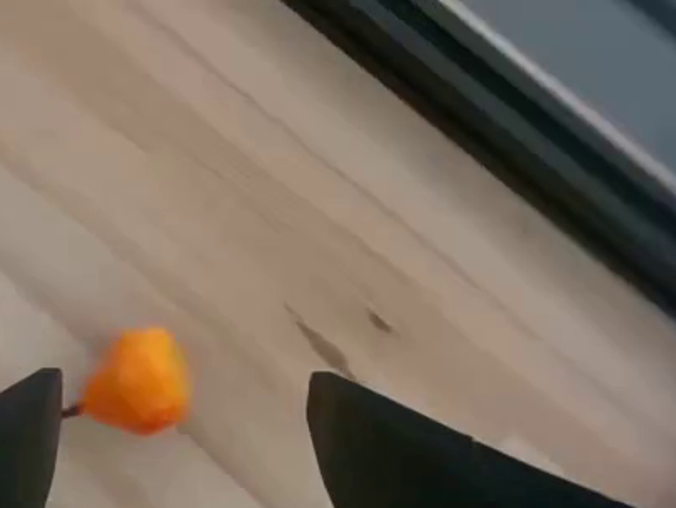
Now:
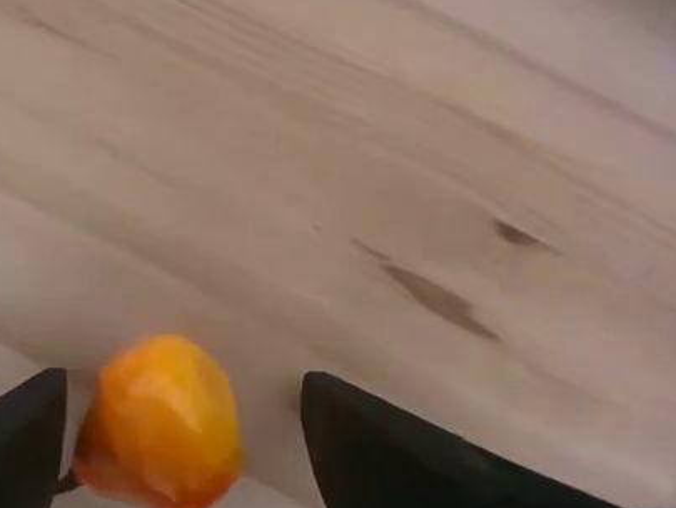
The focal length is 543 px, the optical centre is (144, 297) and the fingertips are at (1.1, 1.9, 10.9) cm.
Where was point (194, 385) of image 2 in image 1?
[167, 359]
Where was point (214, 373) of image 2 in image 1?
[180, 356]
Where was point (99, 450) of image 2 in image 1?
[101, 386]
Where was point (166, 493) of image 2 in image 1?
[136, 416]
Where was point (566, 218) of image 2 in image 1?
[411, 318]
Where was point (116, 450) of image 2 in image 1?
[110, 389]
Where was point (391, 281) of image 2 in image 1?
[300, 333]
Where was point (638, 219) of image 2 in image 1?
[452, 329]
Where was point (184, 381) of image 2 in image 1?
[161, 356]
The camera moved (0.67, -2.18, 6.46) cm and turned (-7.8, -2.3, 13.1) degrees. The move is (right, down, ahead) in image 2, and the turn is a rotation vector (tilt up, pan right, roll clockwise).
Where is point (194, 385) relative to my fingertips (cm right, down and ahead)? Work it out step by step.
In image 1: (167, 359)
Lens distortion: small
With the camera's turn undone = (167, 359) rotated by (7.8, 2.3, -13.1) degrees = (194, 276)
Parallax in y = 276 - 385 = -109 px
Pixels from centre = 276 - 297 = -21 px
Depth = (focal length × move down - pixels from centre × move ahead) / parallax = (543 × (-2.18) - (-21) × 6.46) / (-109) = (-1183.74 - (-135.66)) / (-109) = -1048.08 / (-109) = 9.6 cm
Right of the camera = (x - centre x) × depth / focal length = (194 - 144) × 9.6 / 543 = 0.9 cm
Down from the camera = (y - centre y) × depth / focal length = (385 - 297) × 9.6 / 543 = 1.6 cm
Offset = (right, down, depth) - fingertips = (0.9, 1.6, 9.6) - (1.1, 1.9, 10.9) = (-0.2, -0.3, -1.3) cm
Is that point where the fingertips would close? yes
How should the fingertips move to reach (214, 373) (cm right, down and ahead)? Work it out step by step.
In image 1: (180, 356)
Lens distortion: small
With the camera's turn undone = (180, 356) rotated by (7.8, 2.3, -13.1) degrees = (206, 270)
Parallax in y = 270 - 373 = -103 px
Pixels from centre = 270 - 297 = -27 px
Depth = (focal length × move down - pixels from centre × move ahead) / parallax = (543 × (-2.18) - (-27) × 6.46) / (-103) = (-1183.74 - (-174.42)) / (-103) = -1009.32 / (-103) = 9.8 cm
Right of the camera = (x - centre x) × depth / focal length = (214 - 144) × 9.8 / 543 = 1.3 cm
Down from the camera = (y - centre y) × depth / focal length = (373 - 297) × 9.8 / 543 = 1.4 cm
Offset = (right, down, depth) - fingertips = (1.3, 1.4, 9.8) - (1.1, 1.9, 10.9) = (0.2, -0.5, -1.1) cm
Is that point where the fingertips would close? yes
